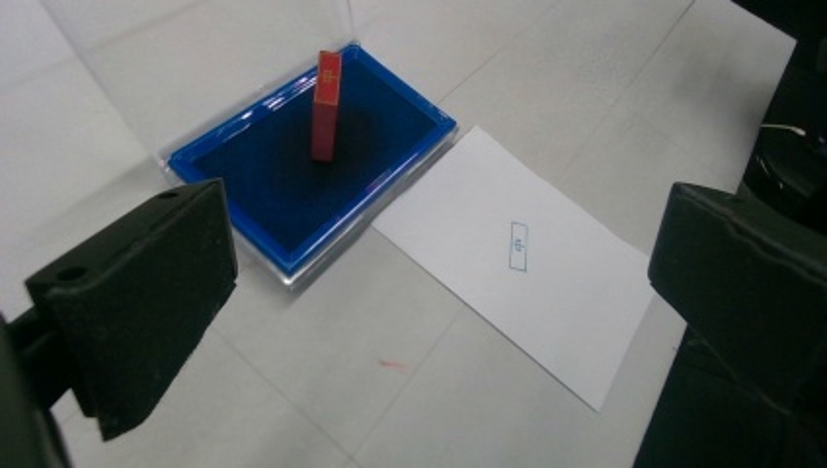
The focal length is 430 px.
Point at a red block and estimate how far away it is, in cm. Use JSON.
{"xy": [326, 98], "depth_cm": 18.2}
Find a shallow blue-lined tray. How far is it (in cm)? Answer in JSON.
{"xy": [299, 199], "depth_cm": 20.6}
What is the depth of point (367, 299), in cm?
20.6
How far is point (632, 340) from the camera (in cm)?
23.0
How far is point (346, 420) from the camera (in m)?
0.18
